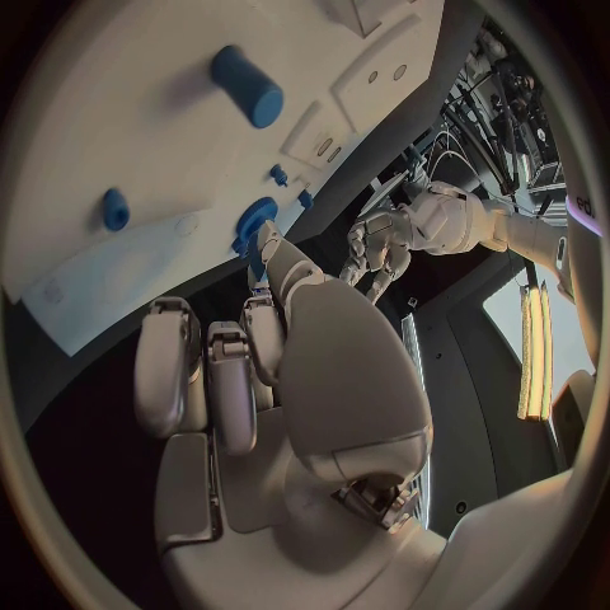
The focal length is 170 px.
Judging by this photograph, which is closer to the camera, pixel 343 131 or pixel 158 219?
pixel 158 219

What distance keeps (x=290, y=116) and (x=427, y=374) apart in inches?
88.49

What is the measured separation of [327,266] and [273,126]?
132.0 cm

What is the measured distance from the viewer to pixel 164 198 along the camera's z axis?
85 mm

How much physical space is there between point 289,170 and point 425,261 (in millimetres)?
3026

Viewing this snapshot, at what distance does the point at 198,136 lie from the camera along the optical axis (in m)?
0.069

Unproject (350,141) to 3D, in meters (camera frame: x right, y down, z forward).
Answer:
(0.072, -0.190, 0.199)

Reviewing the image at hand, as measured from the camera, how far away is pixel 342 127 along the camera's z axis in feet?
0.514

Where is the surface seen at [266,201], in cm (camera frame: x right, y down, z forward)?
(-4.1, -10.1, 19.0)

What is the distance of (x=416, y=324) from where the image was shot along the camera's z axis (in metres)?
2.409

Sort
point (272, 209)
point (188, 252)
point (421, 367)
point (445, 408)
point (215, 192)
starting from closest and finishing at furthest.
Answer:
1. point (215, 192)
2. point (188, 252)
3. point (272, 209)
4. point (445, 408)
5. point (421, 367)

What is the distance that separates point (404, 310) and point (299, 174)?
318.7 centimetres

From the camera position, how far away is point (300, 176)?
8.18 inches

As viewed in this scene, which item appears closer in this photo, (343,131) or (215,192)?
(215,192)

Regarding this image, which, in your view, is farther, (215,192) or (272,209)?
(272,209)

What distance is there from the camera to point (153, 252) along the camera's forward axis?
0.113m

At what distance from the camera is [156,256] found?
0.121 m

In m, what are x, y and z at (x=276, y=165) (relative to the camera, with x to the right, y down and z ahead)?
(-0.025, -0.116, 0.155)

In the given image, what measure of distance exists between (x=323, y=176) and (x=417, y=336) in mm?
2653

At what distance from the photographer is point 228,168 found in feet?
0.367

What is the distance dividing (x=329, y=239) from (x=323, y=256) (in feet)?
1.086

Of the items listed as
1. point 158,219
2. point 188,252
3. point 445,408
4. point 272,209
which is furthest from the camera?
point 445,408

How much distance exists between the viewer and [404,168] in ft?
3.745
